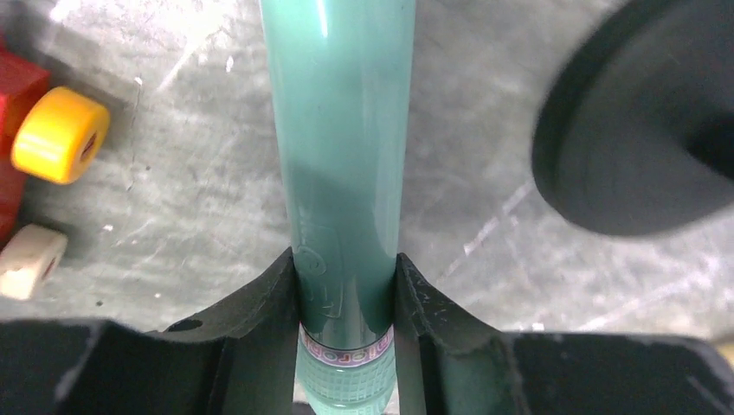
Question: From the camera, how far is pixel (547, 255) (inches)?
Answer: 7.4 in.

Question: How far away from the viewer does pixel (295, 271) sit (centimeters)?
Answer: 11.6 cm.

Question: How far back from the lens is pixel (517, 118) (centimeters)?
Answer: 13.8 cm.

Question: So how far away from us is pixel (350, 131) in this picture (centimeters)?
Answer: 8.7 cm.

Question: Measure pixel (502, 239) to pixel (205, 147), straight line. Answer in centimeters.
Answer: 13.5 cm.

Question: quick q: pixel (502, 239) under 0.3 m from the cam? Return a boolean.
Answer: True

